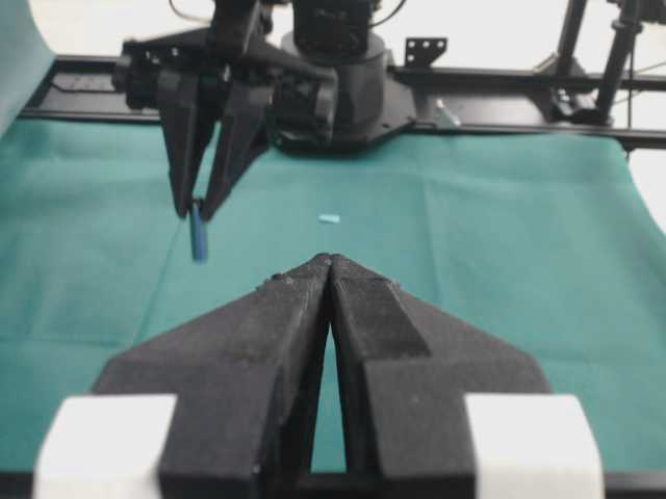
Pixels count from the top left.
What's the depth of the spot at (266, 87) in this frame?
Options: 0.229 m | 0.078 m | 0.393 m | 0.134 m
0.393 m
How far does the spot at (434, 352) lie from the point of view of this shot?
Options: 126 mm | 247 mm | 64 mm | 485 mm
64 mm
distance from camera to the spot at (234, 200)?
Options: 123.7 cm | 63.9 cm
63.9 cm
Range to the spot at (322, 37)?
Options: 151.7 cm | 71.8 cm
71.8 cm
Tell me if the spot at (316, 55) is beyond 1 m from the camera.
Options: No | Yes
No
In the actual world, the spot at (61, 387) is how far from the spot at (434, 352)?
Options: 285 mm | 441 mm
441 mm
